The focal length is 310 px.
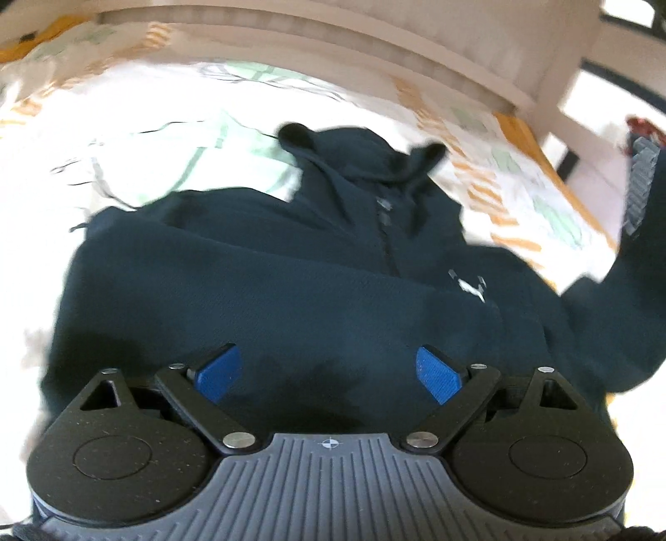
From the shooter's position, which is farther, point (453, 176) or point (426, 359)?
point (453, 176)

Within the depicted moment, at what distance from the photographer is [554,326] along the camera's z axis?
0.257 meters

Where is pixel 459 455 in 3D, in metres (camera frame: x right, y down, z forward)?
(0.027, 0.037, 0.053)

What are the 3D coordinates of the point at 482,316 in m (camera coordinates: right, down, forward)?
(0.132, 0.034, 0.242)

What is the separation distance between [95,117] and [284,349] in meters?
0.452

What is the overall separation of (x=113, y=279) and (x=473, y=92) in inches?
50.23

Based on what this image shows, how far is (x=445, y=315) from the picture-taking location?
0.231m

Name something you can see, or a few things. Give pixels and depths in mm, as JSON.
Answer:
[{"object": "hoodie", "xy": [291, 271], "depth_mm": 217}, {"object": "bed", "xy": [125, 108], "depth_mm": 348}]

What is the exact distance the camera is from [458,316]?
0.770 ft

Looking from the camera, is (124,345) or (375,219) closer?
(124,345)

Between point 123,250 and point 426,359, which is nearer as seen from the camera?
point 426,359

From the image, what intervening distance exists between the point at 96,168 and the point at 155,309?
0.647ft

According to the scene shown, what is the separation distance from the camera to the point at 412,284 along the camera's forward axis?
244mm

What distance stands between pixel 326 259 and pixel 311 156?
13.2 cm

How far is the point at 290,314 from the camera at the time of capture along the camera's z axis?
193 mm

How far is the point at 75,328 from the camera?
0.402 ft

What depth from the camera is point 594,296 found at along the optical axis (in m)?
0.263

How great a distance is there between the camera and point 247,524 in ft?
0.123
